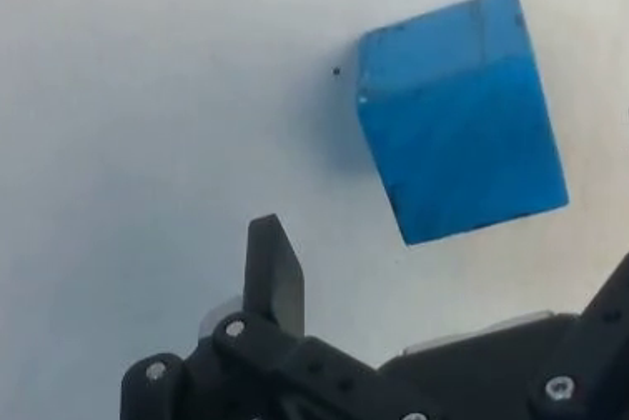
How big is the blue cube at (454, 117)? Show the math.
Physical span: about 6.6 cm
Edge pixels: (428, 13), (482, 225)
Span in pixels = sqrt((482 - 428)^2 + (225 - 13)^2) = 219 px
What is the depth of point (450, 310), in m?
0.376
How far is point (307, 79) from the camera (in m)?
0.323
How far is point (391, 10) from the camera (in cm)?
30.9
